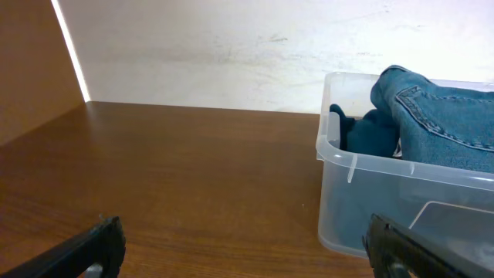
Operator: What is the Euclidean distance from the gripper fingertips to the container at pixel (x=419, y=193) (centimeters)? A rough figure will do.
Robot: 18 cm
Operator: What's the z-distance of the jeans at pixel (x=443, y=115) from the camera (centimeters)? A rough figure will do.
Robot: 27 cm
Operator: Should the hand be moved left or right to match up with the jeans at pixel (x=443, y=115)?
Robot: Right
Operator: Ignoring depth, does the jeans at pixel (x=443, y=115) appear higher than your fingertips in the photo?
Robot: Yes
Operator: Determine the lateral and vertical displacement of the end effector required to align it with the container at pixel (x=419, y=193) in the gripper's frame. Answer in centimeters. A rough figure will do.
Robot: 14 cm to the right, 6 cm down
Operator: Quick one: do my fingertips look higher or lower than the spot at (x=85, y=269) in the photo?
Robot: Higher
